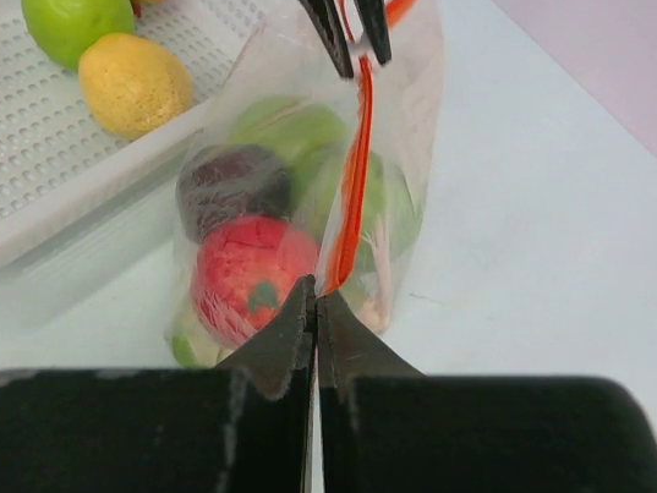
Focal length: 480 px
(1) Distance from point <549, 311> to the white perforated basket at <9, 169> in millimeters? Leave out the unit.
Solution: 463
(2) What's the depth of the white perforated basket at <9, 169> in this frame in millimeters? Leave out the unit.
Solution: 329
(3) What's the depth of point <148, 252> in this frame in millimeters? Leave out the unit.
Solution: 348
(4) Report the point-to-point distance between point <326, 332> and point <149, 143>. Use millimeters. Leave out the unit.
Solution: 211
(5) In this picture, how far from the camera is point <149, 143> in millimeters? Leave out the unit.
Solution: 269
